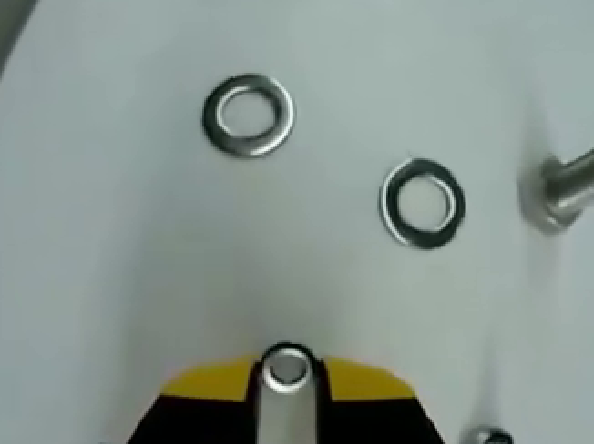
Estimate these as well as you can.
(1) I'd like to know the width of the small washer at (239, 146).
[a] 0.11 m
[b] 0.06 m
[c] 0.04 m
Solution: [c]
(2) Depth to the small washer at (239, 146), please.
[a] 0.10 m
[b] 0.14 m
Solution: [b]
